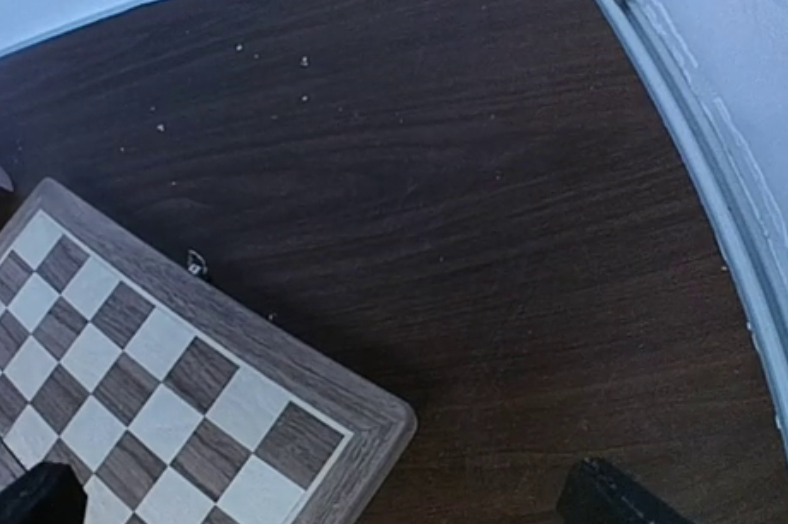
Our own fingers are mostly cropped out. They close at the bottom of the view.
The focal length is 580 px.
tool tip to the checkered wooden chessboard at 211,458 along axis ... 11.6 cm
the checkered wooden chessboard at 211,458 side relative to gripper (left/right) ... left
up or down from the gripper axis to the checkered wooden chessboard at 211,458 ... down
